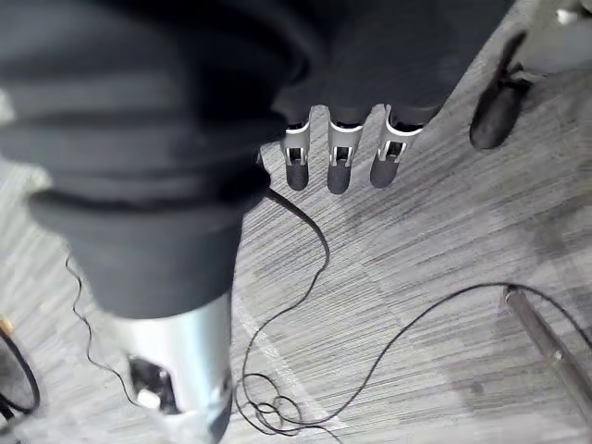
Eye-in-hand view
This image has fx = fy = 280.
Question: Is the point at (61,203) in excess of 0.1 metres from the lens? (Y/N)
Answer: N

